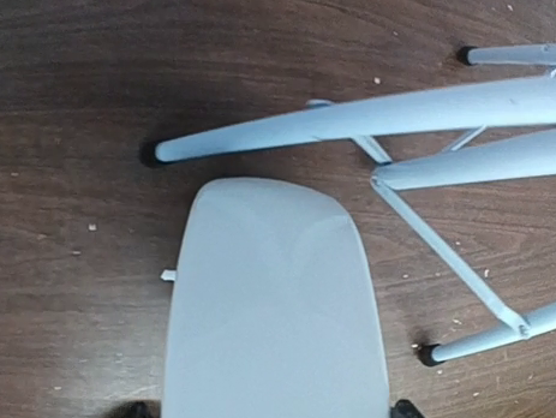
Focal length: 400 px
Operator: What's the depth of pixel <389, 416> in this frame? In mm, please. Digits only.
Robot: 92
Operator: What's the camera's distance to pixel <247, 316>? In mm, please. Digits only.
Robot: 109
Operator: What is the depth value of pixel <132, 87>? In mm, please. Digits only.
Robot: 271
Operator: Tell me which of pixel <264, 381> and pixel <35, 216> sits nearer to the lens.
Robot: pixel <264, 381>
